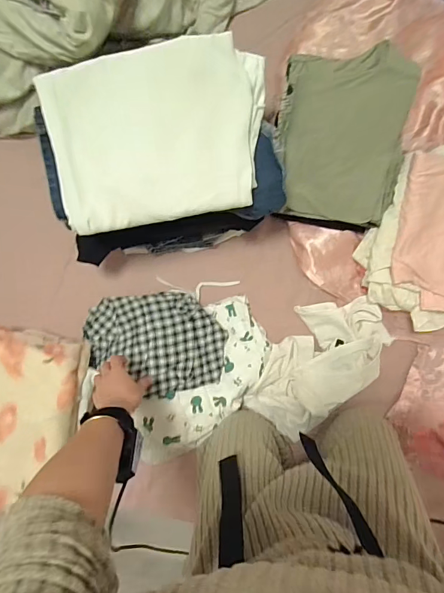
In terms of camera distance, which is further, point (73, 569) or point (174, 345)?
point (174, 345)

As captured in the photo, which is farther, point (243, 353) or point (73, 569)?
point (243, 353)

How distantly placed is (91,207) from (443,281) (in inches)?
24.66

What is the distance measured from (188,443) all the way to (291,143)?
605mm

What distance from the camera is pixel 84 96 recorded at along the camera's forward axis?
1.781 ft

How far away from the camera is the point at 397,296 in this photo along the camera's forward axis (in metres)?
0.689

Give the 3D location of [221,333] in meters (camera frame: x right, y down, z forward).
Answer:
(-0.002, 0.075, 0.739)

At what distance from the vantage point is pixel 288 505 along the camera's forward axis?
54.3 centimetres

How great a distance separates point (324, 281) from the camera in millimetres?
761

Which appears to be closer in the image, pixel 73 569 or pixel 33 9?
pixel 73 569

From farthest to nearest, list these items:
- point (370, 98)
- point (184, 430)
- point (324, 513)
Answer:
point (184, 430), point (370, 98), point (324, 513)

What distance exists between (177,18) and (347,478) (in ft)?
2.691

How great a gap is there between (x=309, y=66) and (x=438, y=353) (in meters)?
0.616

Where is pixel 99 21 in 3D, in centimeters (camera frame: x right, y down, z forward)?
(-17.9, -39.9, 53.6)

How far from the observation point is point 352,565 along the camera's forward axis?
0.314 m

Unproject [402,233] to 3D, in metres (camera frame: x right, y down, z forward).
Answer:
(0.325, -0.114, 0.666)

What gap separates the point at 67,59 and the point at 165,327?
1.567ft

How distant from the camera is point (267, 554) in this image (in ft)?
1.412

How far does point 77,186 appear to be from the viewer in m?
0.552

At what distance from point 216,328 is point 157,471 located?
33.9cm

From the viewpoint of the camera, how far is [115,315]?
753mm

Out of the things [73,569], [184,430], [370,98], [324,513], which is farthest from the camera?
[184,430]

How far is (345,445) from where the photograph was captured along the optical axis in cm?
64.5
